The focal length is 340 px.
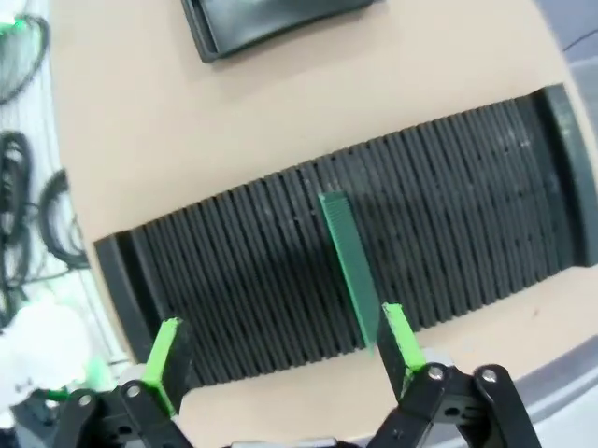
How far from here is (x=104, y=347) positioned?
1.643 ft

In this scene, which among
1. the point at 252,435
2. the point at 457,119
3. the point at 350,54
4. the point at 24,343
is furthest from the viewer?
the point at 24,343

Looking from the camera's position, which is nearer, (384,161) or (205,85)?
(384,161)

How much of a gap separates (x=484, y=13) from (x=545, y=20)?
0.089 meters

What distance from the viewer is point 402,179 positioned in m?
0.284

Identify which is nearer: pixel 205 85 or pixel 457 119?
pixel 457 119

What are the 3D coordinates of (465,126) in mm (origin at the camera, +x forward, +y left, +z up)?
(271, -149, 95)

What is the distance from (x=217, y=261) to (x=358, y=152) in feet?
0.527

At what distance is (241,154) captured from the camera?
1.042ft

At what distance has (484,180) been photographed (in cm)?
27.4

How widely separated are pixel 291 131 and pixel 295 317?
0.175 metres

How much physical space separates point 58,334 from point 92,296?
0.094 metres

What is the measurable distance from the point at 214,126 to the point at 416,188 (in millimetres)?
201

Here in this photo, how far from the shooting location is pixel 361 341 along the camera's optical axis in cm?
30.2

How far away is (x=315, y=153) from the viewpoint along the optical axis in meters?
0.310

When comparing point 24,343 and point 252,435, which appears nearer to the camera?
point 252,435

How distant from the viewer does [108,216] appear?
338 millimetres

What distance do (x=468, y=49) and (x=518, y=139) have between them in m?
0.108

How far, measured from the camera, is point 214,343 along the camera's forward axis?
314 millimetres

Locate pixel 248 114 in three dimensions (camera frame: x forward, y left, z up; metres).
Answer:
(0.314, 0.051, 0.115)

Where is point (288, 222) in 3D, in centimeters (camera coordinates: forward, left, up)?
(29.6, 1.1, 0.8)

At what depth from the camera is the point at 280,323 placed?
30.6 cm

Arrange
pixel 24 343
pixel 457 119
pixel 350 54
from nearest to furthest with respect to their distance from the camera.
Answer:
pixel 457 119 → pixel 350 54 → pixel 24 343
